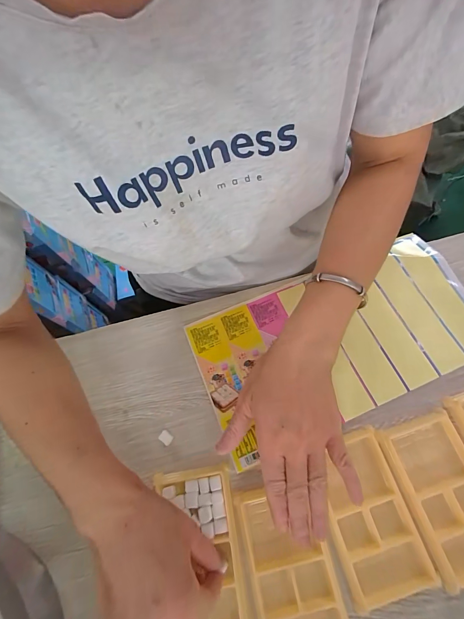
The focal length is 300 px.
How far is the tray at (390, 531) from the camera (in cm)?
28.8
